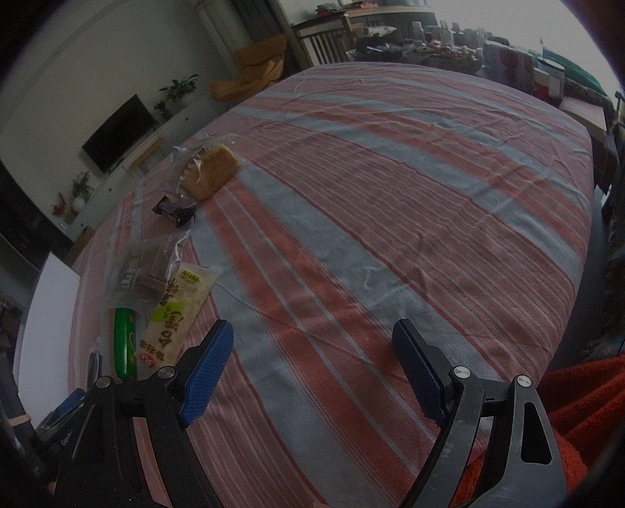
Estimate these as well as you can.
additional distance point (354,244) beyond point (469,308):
5 cm
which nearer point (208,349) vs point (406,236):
point (208,349)
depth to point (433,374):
7 cm
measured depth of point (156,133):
200 cm
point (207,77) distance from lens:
203 cm
